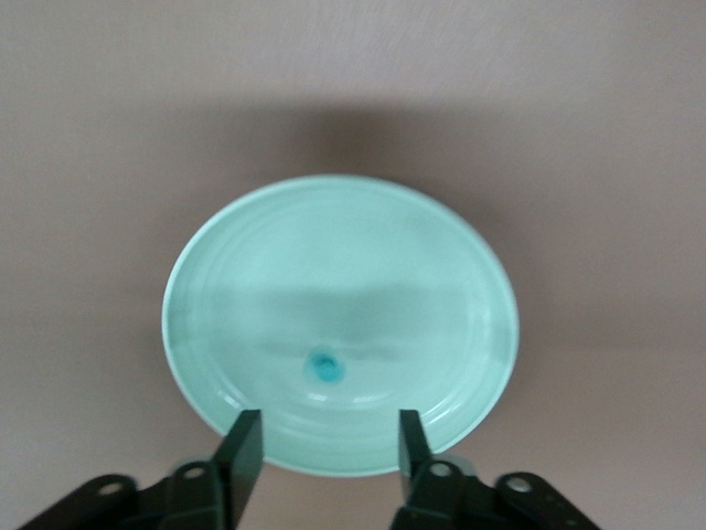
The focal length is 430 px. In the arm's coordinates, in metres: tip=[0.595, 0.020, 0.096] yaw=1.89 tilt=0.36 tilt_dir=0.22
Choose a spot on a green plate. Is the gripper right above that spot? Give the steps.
Green plate: pixel (334, 303)
Spot straight below the gripper: (344, 301)
Error right in the image ≈ -0.006 m
Error up in the image ≈ -0.001 m
Image right, in the arm's axes = (cos(yaw), sin(yaw)) = (cos(1.89), sin(1.89)) = (-0.314, 0.949)
Image up, in the arm's axes = (-sin(yaw), cos(yaw)) = (-0.949, -0.314)
Move = error right × image right + error up × image up = -0.006 × (-0.314, 0.949) + (-0.001) × (-0.949, -0.314) = (0.003, -0.005) m
Goal = tip + move = (0.595, 0.020) + (0.003, -0.005) = (0.598, 0.015) m
Distance to move = √(0.003² + (-0.005)²) = 0.006 m
Lined up (within 0.02 m)? 0.006 < 0.02, so yes
